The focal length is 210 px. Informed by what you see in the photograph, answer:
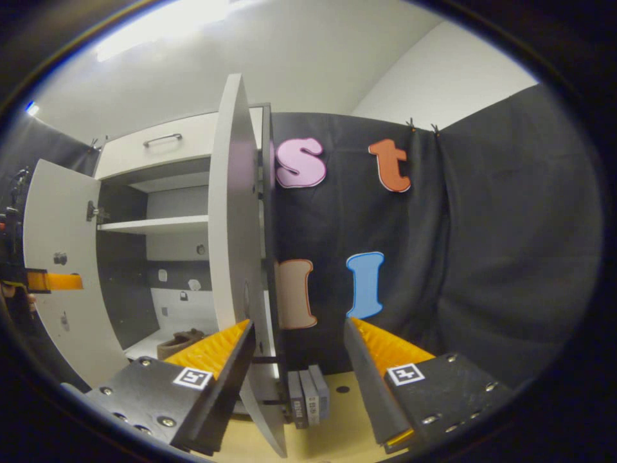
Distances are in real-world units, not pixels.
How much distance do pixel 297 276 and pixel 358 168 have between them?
515 mm

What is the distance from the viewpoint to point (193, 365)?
0.238 ft

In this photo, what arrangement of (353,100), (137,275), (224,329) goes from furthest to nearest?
(353,100), (137,275), (224,329)

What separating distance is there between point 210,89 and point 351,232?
79.60 inches

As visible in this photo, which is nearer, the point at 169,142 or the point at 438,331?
the point at 169,142

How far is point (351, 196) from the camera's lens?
737 millimetres

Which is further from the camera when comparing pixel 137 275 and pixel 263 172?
pixel 137 275

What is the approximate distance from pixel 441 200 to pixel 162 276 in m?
1.160

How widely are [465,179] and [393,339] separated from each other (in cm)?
92.0

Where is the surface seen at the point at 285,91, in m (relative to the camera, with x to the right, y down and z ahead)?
(-0.216, -1.700, 1.733)

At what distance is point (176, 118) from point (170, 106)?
6.129ft

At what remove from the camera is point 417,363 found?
6.8 cm

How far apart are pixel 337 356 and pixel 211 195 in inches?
33.77

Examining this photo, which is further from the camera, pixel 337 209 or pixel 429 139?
pixel 429 139

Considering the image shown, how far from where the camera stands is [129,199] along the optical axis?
0.509 m

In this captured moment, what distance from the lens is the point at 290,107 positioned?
206.4 cm

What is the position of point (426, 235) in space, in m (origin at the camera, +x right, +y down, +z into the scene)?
(0.476, 0.014, 0.739)

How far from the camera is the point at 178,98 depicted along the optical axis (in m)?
1.345

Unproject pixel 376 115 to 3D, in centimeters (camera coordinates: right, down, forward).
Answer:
(70.8, -134.1, 172.8)

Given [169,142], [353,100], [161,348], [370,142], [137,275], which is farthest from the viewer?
[353,100]

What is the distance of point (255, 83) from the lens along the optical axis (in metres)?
1.514

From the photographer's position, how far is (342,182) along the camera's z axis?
2.430ft

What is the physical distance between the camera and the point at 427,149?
2.665 feet
